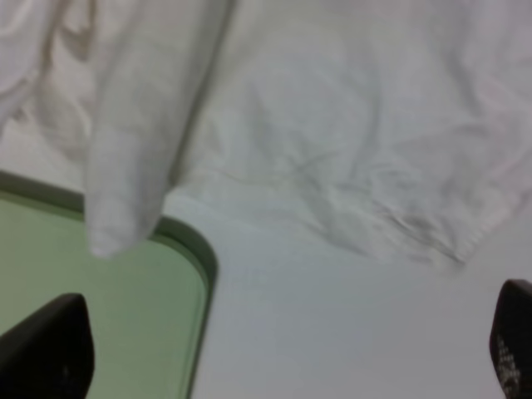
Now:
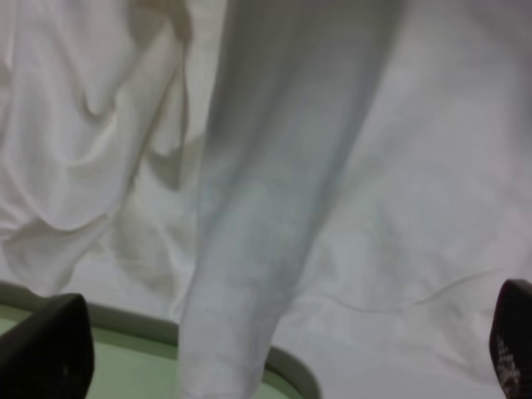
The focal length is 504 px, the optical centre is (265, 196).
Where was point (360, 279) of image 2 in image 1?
[241, 154]
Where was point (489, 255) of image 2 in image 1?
[338, 135]
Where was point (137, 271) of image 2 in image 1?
[56, 141]
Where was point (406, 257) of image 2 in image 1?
[276, 135]
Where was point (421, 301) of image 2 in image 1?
[289, 175]
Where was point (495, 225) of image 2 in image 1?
[342, 110]
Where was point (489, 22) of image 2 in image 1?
out of view
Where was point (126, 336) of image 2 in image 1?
[48, 201]
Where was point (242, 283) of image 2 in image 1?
[130, 131]
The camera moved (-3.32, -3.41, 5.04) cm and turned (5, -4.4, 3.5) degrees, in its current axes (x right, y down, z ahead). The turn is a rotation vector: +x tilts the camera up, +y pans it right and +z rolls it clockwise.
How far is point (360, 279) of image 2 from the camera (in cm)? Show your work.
Same point in image 1: (241, 154)
Lens distortion: small
Corrected for the turn = (241, 154) rotated by (-5, 4.4, -3.5) degrees = (279, 198)
Disparity in x = 279 − 360 = -81 px
Pixels from centre = 279 − 265 = 14 px
Depth = (focal length × move right − pixels from centre × move ahead) / disparity = (504 × (-3.32) − 14 × 5.04) / (-81) = (-1673.28 − 70.56) / (-81) = -1743.84 / (-81) = 21.5 cm
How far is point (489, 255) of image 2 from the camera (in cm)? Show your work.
Same point in image 1: (338, 135)
Lens distortion: small
Corrected for the turn = (338, 135) rotated by (-5, 4.4, -3.5) degrees = (375, 173)
Disparity in x = 375 − 489 = -114 px
Pixels from centre = 375 − 265 = 110 px
Depth = (focal length × move right − pixels from centre × move ahead) / disparity = (504 × (-3.32) − 110 × 5.04) / (-114) = (-1673.28 − 554.4) / (-114) = -2227.68 / (-114) = 19.5 cm
